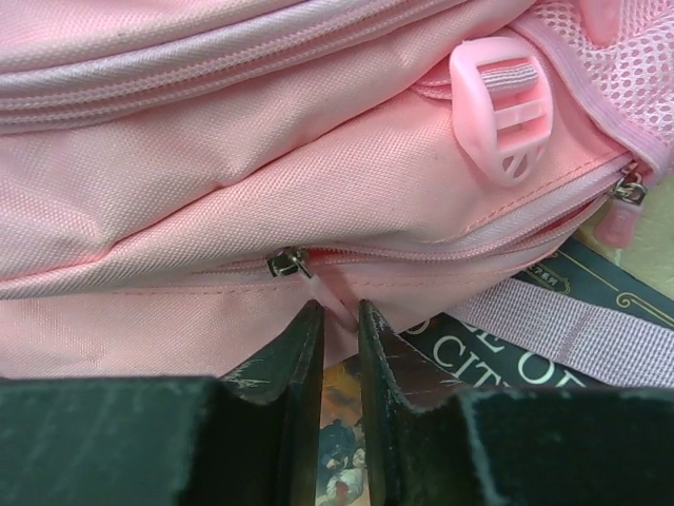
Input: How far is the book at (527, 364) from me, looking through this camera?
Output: around 16.4 centimetres
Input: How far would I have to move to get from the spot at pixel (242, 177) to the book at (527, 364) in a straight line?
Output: around 13.2 centimetres
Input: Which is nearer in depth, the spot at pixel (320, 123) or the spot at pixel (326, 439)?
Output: the spot at pixel (320, 123)
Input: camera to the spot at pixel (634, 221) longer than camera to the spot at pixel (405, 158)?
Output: yes
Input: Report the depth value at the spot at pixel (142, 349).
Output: around 14.6 centimetres
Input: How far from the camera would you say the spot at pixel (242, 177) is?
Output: around 10.2 centimetres
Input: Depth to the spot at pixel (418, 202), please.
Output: around 11.4 centimetres
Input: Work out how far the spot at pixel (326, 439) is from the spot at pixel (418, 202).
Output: around 12.3 centimetres
